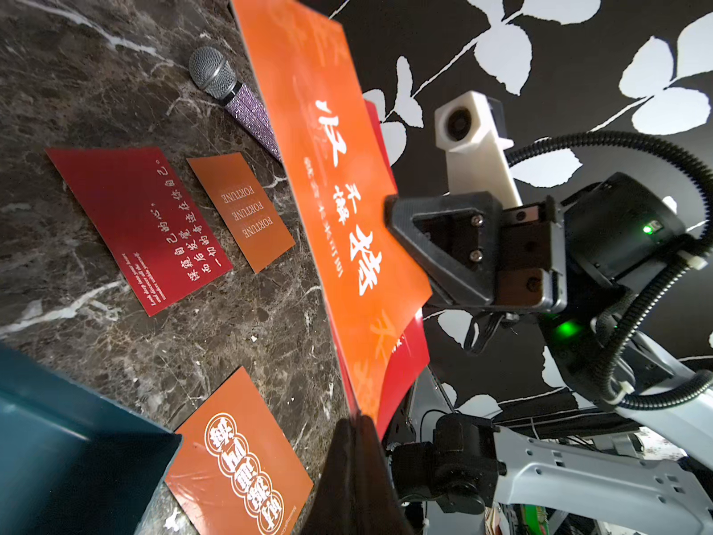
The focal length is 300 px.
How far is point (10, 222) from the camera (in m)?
0.20
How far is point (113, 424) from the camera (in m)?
0.18
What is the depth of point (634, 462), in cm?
32.1
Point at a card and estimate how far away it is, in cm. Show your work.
Location: (141, 208)
Edge pixels: (99, 233), (181, 182)
Span in pixels = sqrt((181 - 99)**2 + (233 - 182)**2) = 97 px
Actual span ~ 9.4 cm
Depth = focal length * actual span / span in pixels = 300 * 9.4 / 97 = 29.1 cm
